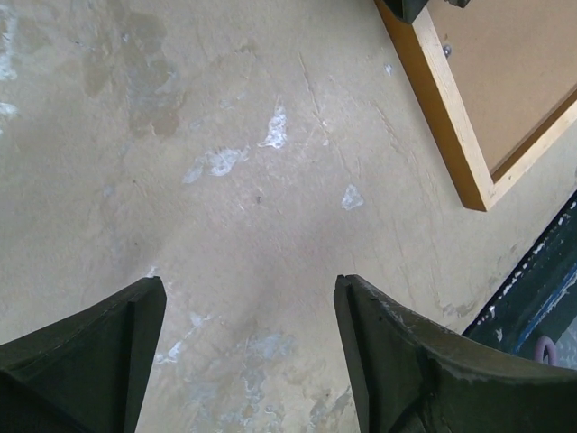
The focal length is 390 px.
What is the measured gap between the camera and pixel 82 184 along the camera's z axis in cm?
18.1

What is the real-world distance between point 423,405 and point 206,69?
179 mm

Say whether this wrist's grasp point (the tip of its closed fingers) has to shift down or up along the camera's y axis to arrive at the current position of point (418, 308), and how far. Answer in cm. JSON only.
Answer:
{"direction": "down", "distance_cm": 4.6}

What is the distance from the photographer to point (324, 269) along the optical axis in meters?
0.258

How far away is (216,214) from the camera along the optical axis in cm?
21.5

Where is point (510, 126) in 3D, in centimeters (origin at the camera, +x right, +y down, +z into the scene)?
(16.9, -6.8, 30.1)

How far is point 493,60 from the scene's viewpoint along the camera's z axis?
0.921 ft

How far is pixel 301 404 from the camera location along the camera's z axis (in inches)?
10.73

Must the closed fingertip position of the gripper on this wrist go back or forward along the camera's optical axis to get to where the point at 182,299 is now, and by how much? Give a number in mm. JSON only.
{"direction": "forward", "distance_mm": 69}

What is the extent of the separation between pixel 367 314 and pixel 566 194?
349 mm

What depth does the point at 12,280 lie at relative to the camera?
175 mm

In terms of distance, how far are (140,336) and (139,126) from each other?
4.33 inches

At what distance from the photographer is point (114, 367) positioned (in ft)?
0.328

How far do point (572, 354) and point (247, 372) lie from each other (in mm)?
374

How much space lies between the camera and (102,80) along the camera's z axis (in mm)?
176

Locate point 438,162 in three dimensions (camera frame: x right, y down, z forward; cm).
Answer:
(10.9, -3.9, 28.6)

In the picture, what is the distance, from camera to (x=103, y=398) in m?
0.094

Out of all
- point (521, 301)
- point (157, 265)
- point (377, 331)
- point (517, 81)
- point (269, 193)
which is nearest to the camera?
point (377, 331)

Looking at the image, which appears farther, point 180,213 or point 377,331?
point 180,213

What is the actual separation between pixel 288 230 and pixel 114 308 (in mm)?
144

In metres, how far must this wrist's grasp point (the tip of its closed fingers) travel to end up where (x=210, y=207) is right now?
0.079

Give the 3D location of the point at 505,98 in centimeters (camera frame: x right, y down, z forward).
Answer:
(16.1, -8.7, 29.3)

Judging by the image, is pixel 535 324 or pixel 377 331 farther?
pixel 535 324

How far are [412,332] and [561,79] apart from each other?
32.5 centimetres

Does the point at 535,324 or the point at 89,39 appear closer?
the point at 89,39

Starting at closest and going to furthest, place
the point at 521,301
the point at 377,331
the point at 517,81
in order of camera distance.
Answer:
the point at 377,331 < the point at 517,81 < the point at 521,301

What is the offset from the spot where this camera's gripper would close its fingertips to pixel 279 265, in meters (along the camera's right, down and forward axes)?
(0.009, 0.004, 0.094)
